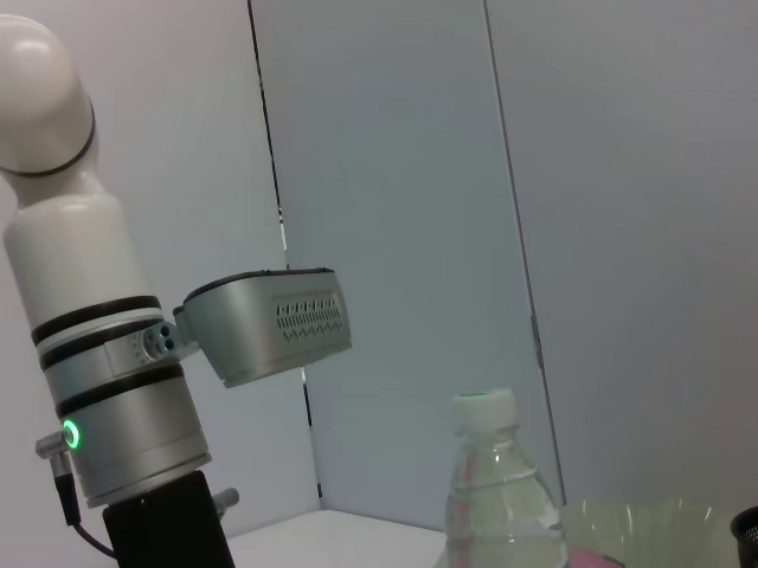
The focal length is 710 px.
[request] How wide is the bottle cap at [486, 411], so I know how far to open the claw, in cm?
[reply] Looks like 2.0 centimetres.
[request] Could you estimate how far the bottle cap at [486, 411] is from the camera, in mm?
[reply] 353 millimetres.
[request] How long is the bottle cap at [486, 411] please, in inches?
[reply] Around 1.2 inches long.
